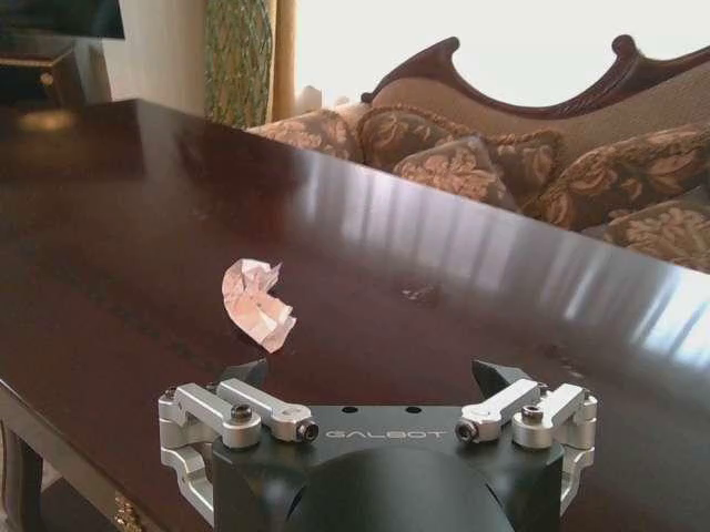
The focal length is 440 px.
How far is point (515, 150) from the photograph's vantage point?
4.609 feet

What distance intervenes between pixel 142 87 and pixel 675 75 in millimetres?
2480

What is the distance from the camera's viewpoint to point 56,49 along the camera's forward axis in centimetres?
197.4

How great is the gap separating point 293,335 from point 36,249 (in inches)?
8.60

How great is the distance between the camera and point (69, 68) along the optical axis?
2.043 metres

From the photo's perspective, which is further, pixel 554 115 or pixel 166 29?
pixel 166 29

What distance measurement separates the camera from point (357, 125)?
1.614m

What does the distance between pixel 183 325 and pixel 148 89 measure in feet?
8.695

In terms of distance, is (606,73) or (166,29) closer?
(606,73)

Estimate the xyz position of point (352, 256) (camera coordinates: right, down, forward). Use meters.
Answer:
(0.002, -0.011, 0.378)

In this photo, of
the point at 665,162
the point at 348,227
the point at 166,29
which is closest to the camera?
the point at 348,227

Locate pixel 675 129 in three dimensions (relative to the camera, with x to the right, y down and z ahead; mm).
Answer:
(907, -390, 1201)

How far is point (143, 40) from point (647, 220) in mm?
2521

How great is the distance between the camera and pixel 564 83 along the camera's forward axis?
4.948 ft

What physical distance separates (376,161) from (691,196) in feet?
3.086

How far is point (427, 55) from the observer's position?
64.65 inches

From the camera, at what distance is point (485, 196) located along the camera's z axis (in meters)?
1.282

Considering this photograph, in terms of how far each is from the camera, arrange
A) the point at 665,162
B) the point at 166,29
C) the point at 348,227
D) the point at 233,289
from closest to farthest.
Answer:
the point at 233,289
the point at 348,227
the point at 665,162
the point at 166,29

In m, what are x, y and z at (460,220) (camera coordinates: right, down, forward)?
(0.117, -0.051, 0.458)

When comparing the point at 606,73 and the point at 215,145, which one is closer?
the point at 215,145

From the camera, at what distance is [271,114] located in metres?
2.648

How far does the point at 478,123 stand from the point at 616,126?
429 millimetres

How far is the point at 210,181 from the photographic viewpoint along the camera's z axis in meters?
0.476
